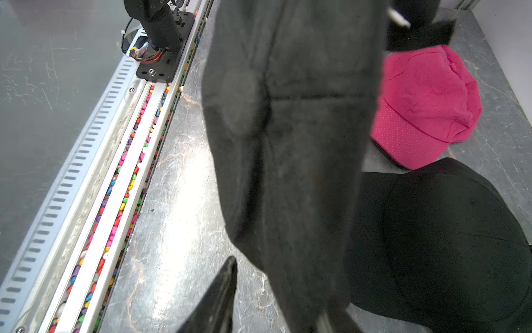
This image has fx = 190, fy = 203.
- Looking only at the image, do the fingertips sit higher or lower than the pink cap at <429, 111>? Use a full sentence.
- The fingertips are lower in the image.
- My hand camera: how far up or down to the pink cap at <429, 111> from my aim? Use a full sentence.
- The TCP, moving up or down in the tool frame to center on the pink cap at <429, 111>, needs to go 18 mm up.
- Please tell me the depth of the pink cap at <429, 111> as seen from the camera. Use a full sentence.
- The pink cap at <429, 111> appears at a camera distance of 317 mm.
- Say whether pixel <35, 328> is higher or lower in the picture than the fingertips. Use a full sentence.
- In the picture, pixel <35, 328> appears lower than the fingertips.
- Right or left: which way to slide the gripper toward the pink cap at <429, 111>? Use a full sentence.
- Relative to my fingers, the pink cap at <429, 111> is on my right.
